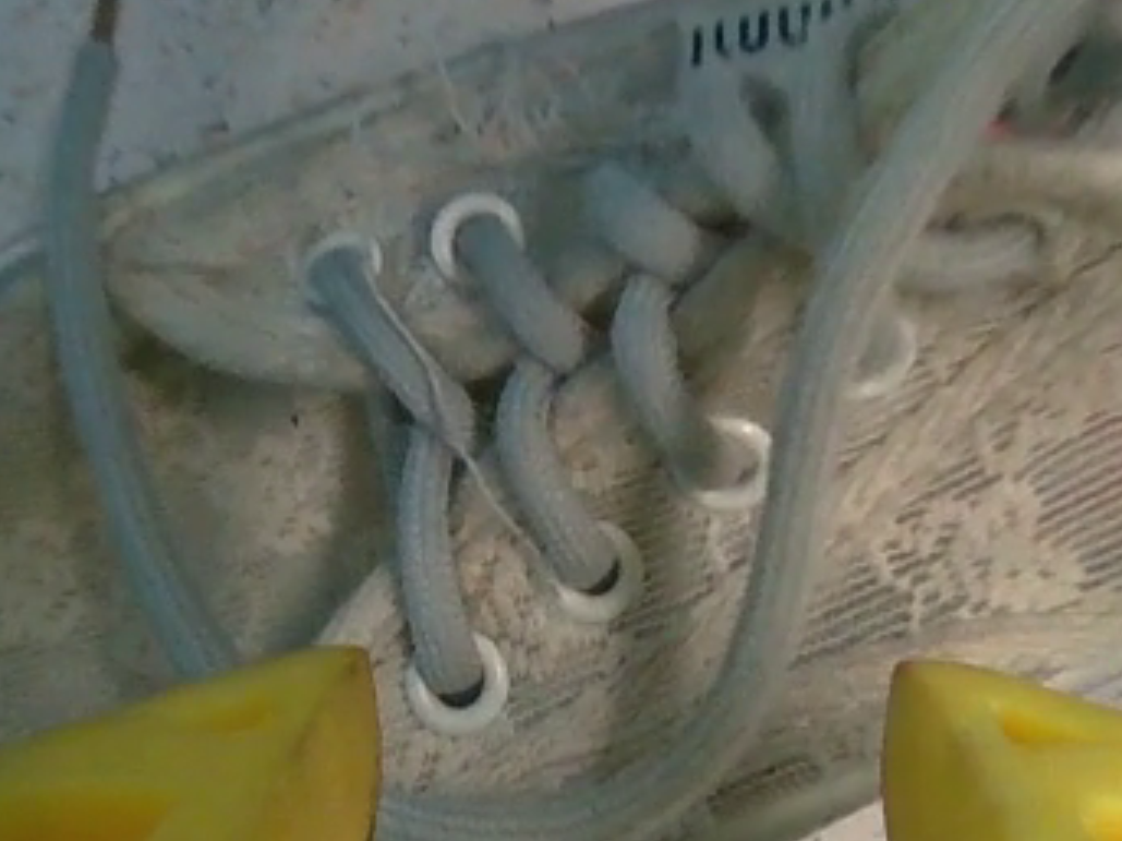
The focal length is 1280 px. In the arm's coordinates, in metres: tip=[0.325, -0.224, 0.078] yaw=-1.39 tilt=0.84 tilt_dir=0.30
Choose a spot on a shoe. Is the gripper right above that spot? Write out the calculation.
Shoe: at (979, 283)
Where the gripper would land: (654, 732)
Gap right in the image ≈ 0.029 m
Gap up in the image ≈ 0.034 m
Image right, in the arm's axes = (cos(yaw), sin(yaw)) = (cos(-1.39), sin(-1.39)) = (0.180, -0.984)
Image up, in the arm's axes = (-sin(yaw), cos(yaw)) = (0.984, 0.180)
Move = gap right × image right + gap up × image up = 0.029 × (0.180, -0.984) + 0.034 × (0.984, 0.180) = (0.039, -0.022) m
Goal = tip + move = (0.325, -0.224) + (0.039, -0.022) = (0.364, -0.246) m
Distance to move = √(0.039² + (-0.022)²) = 0.045 m
Lined up (within 0.02 m)? 0.045 ≥ 0.02, so no
